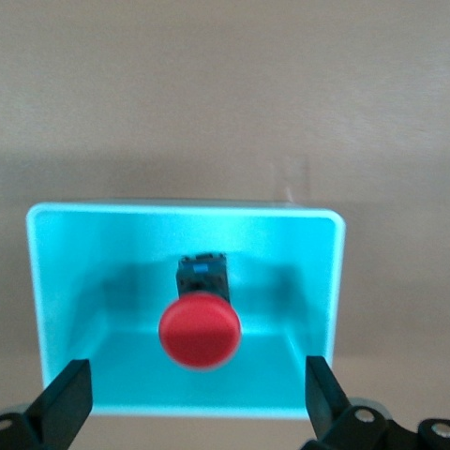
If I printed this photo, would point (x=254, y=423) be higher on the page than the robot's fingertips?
No.
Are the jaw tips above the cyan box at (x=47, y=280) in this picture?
No.
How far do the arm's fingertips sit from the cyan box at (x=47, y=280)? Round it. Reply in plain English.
Estimated at 8 centimetres.
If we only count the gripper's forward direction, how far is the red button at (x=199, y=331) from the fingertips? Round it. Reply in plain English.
That'd be 1 centimetre.
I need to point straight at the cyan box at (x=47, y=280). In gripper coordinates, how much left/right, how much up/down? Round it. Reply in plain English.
You'd move 7 centimetres to the left and 4 centimetres up.
